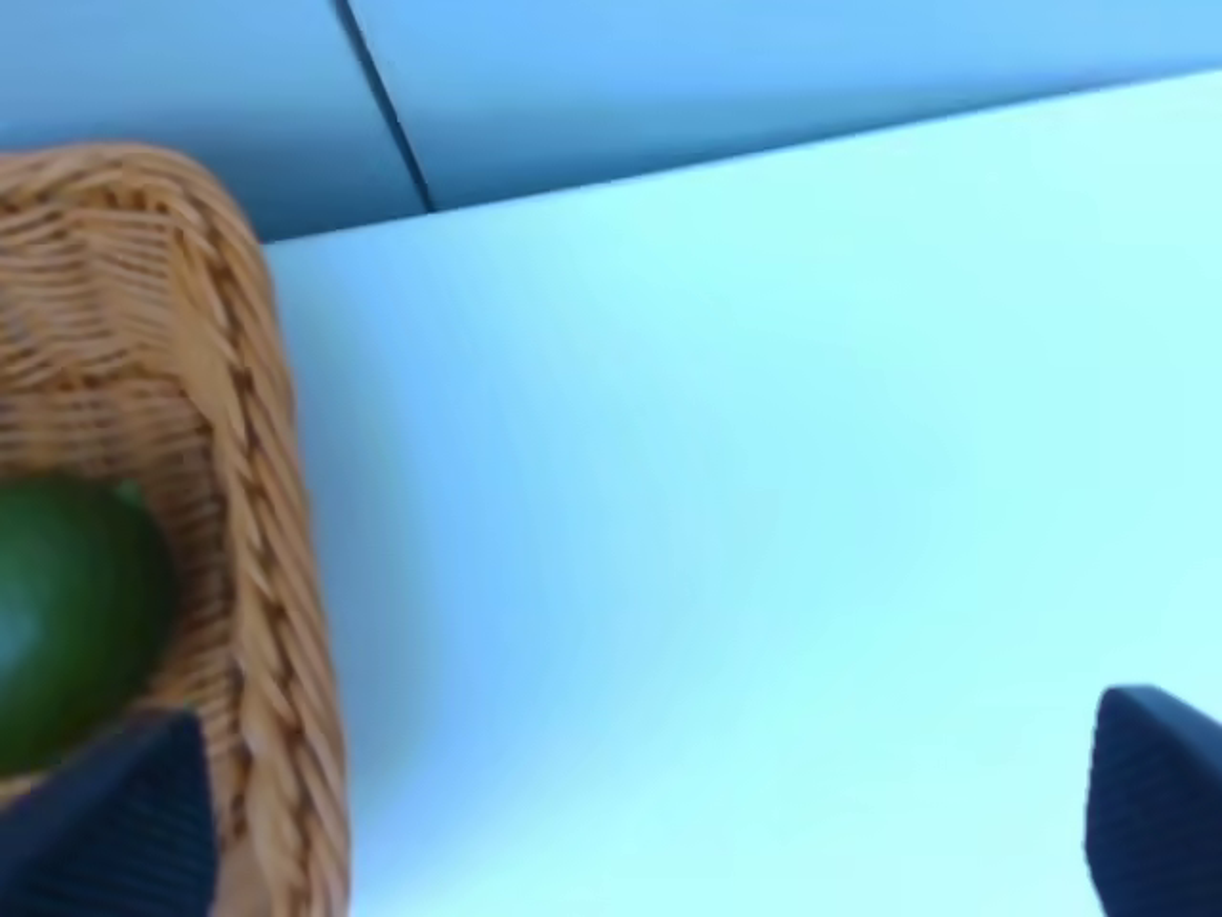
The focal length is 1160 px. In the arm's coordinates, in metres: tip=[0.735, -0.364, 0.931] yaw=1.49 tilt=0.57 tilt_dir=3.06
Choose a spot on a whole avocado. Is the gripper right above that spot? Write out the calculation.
Whole avocado: pixel (56, 614)
Where the gripper would land: (599, 694)
Error right in the image: about -0.123 m
Error up in the image: about 0.020 m
Image right, in the arm's axes = (cos(yaw), sin(yaw)) = (cos(1.49), sin(1.49)) = (0.081, 0.997)
Image up, in the arm's axes = (-sin(yaw), cos(yaw)) = (-0.997, 0.081)
Move = error right * image right + error up * image up = -0.123 * (0.081, 0.997) + 0.020 * (-0.997, 0.081) = (-0.030, -0.121) m
Goal = tip + move = (0.735, -0.364) + (-0.030, -0.121) = (0.705, -0.485) m
Distance to move = sqrt((-0.030)^2 + (-0.121)^2) = 0.125 m
Lined up (within 0.02 m)? 0.125 >= 0.02, so no
